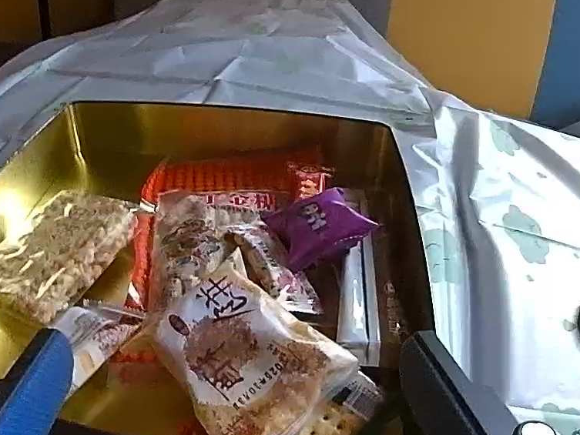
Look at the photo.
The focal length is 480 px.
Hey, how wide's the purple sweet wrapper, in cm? ~4.8cm.
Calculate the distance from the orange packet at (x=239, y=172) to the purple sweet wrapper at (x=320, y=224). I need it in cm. ~12.3cm.
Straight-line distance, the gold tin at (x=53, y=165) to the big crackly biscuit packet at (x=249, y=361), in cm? ~25.8cm.
